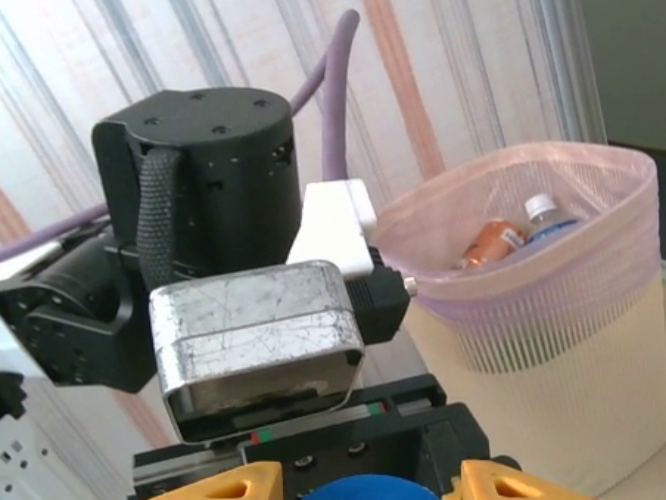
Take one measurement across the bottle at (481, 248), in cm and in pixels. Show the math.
Real size ≈ 8.0 cm
Opposite edges: (457, 264), (517, 226)
Size in the image = √((517 - 457)² + (264 - 226)²) = 71 px
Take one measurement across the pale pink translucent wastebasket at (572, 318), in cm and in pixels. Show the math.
Real size ≈ 23.7 cm
Opposite edges: (408, 329), (662, 313)
Size in the image = √((662 - 408)² + (329 - 313)²) = 255 px
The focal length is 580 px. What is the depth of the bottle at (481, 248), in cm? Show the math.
Distance = focal length · real size / size in the image = 580 · 8.0 / 71 = 65.4 cm
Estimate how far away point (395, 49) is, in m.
0.765
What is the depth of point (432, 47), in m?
0.781
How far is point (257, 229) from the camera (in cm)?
20.1
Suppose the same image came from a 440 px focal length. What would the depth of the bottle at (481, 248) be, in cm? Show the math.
Distance = focal length · real size / size in the image = 440 · 8.0 / 71 = 49.6 cm
